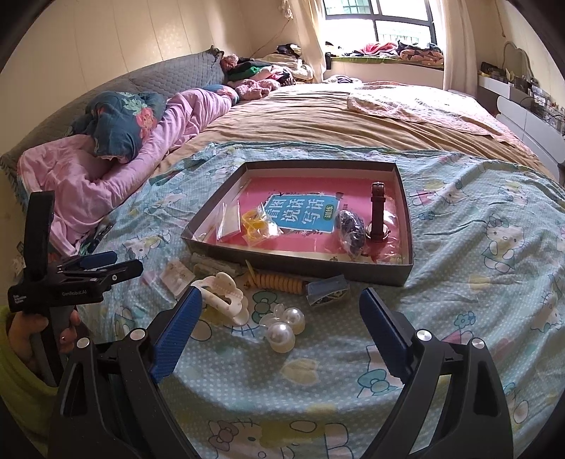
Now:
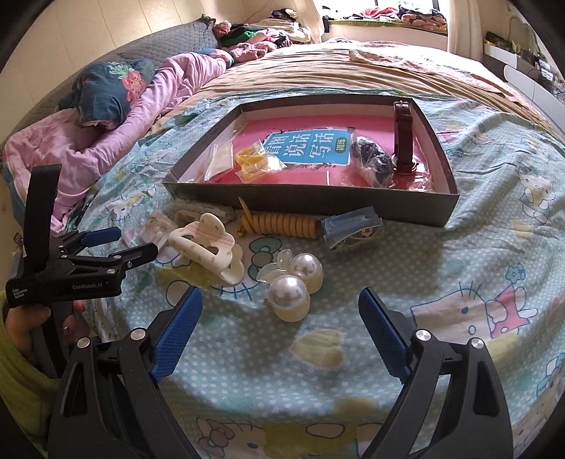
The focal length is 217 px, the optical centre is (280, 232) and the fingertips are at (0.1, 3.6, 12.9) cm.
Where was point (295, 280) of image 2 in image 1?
[285, 326]
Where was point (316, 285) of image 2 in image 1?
[300, 329]
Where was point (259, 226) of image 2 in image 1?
[260, 283]
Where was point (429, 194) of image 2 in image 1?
[389, 265]
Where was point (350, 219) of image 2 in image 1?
[326, 283]
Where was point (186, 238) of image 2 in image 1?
[205, 288]
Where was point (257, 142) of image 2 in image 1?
[260, 205]
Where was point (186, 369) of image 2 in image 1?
[205, 383]
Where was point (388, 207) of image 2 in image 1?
[358, 272]
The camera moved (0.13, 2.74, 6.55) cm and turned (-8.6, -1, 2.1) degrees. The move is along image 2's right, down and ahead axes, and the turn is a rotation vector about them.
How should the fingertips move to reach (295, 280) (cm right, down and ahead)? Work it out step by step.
Match in image 1: (285, 326)
Lens distortion: small
With the camera's turn undone = (285, 326) rotated by (8.6, 1, -2.1) degrees = (291, 289)
Disparity in y = 289 - 280 = 9 px, too small to triangulate
Depth by eye ≈ 12.7 cm
Right of the camera = (x - centre x) · depth / focal length = (295 - 280) · 12.7 / 217 = 0.9 cm
Down from the camera = (y - centre y) · depth / focal length = (280 - 232) · 12.7 / 217 = 2.8 cm
Offset = (right, down, depth) - fingertips = (0.9, 2.8, 12.7) - (0.1, 3.6, 12.9) = (0.8, -0.8, -0.2) cm
Between the fingers? yes
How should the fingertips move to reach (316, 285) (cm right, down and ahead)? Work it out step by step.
Match in image 1: (300, 329)
Lens distortion: too large to triangulate
Depth by eye ≈ 13.9 cm
Right of the camera = (x - centre x) · depth / focal length = (316 - 280) · 13.9 / 217 = 2.3 cm
Down from the camera = (y - centre y) · depth / focal length = (285 - 232) · 13.9 / 217 = 3.4 cm
Offset = (right, down, depth) - fingertips = (2.3, 3.4, 13.9) - (0.1, 3.6, 12.9) = (2.2, -0.2, 1.0) cm
Between the fingers? maybe
